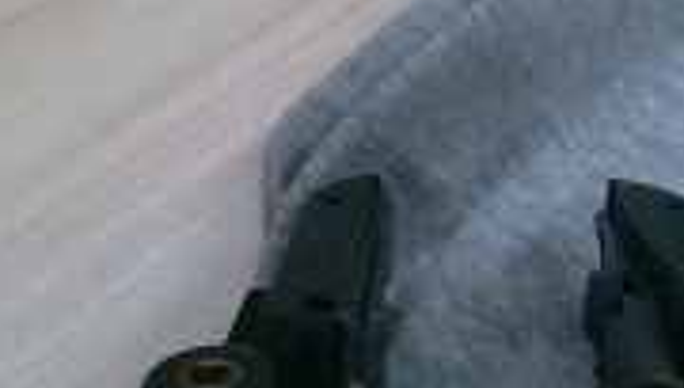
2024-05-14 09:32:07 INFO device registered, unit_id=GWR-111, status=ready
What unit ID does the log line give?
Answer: The unit ID in the log line is GWR-111.
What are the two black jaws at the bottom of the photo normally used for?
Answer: Gripping and picking things up
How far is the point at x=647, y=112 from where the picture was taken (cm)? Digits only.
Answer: 12.0
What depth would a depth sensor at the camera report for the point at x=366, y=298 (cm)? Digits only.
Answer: 7.9
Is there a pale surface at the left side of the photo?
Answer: Yes, a pale surface fills the left side.
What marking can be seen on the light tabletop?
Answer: Diagonal wood grain streaks
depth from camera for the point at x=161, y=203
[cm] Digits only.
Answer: 12.3
